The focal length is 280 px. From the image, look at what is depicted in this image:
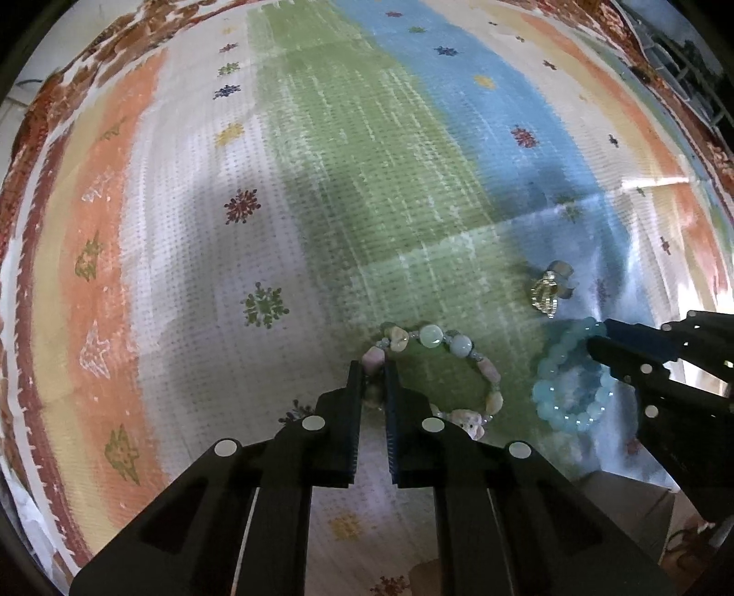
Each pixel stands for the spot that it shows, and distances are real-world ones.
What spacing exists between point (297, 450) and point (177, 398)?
0.298ft

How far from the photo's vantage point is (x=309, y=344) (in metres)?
0.122

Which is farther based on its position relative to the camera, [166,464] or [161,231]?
[161,231]

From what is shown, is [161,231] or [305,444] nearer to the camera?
[305,444]

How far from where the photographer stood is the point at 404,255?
13.2 cm

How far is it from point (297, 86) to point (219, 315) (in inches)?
6.46

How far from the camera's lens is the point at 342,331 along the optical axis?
4.90 inches

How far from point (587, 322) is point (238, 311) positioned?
0.190 meters

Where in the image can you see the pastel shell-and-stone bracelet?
(434, 337)

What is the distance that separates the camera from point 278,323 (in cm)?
12.3

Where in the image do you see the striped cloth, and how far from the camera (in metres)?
[367,160], 0.141 metres

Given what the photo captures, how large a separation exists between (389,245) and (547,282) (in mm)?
89

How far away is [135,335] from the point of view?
0.116m

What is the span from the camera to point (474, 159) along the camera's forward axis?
0.145 metres

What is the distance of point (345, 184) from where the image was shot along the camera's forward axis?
0.452ft

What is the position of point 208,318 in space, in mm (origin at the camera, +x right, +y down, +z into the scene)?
(-80, 8, 121)

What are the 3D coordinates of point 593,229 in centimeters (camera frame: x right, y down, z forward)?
(15.0, -5.0, 14.2)

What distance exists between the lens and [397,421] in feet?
0.264

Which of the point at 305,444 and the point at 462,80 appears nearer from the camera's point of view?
the point at 305,444
